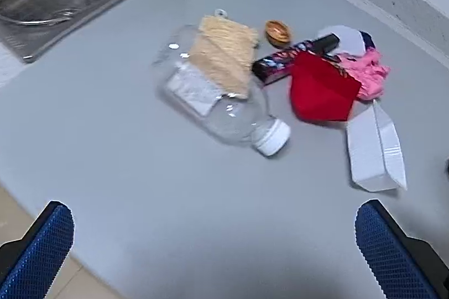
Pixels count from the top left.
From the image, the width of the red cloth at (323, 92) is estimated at 63 mm.
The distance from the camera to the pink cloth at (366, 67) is 366 mm.
